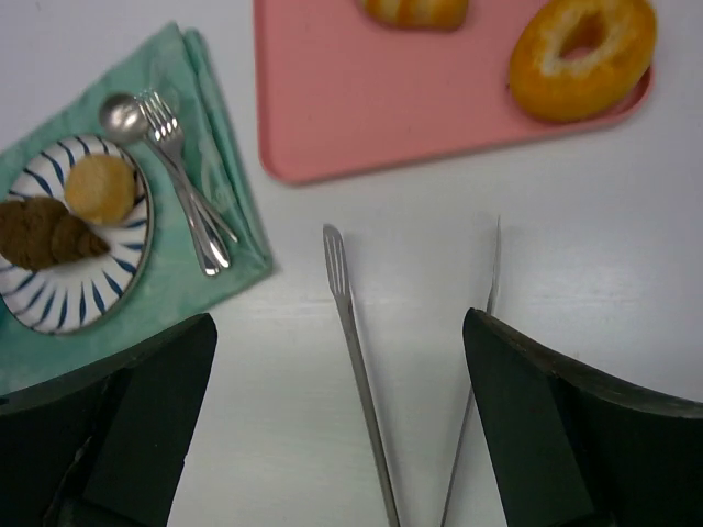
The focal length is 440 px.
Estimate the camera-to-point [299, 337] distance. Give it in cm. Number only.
35.1

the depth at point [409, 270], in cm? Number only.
33.2

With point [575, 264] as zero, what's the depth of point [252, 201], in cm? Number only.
8.3

